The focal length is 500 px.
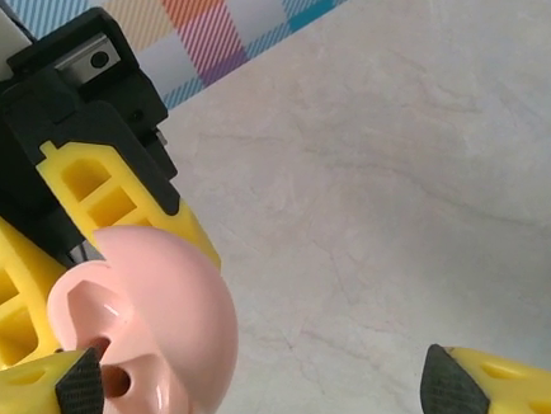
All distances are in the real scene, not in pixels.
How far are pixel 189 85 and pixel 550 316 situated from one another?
0.601m

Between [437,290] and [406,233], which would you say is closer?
[437,290]

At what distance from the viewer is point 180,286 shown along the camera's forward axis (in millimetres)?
98

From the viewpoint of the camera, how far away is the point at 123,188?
0.126 meters

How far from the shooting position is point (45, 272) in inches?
5.13

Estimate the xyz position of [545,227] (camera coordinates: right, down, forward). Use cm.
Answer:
(23.9, 1.8, 45.2)

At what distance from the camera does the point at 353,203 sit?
1.738ft

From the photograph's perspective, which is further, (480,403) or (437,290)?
(437,290)

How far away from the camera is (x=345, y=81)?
25.69 inches

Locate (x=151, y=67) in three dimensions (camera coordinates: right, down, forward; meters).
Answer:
(-0.189, -0.212, 0.745)

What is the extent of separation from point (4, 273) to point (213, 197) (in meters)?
0.479

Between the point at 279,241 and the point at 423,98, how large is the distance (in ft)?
0.805

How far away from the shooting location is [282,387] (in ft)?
1.424

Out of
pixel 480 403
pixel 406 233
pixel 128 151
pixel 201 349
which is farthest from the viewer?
pixel 406 233

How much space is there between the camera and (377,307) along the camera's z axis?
45.2cm

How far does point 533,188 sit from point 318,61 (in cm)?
34.2

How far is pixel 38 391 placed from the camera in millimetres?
73
